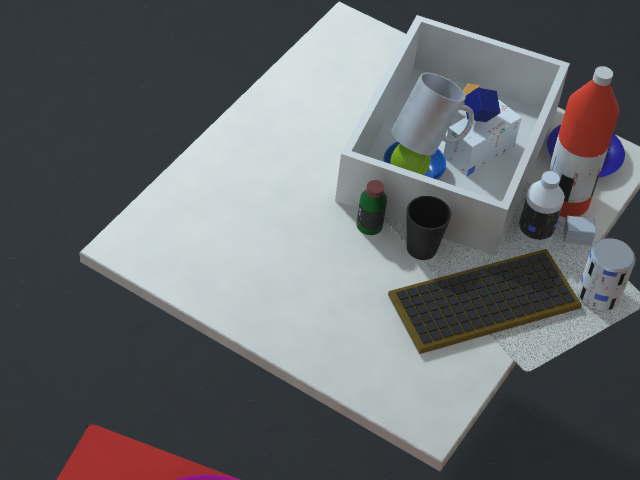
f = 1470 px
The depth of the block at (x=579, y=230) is 256 cm.
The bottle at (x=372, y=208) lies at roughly 251 cm from the camera.
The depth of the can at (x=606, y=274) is 242 cm.
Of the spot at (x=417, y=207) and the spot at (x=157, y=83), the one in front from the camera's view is the spot at (x=417, y=207).
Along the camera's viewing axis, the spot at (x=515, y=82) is 278 cm out.
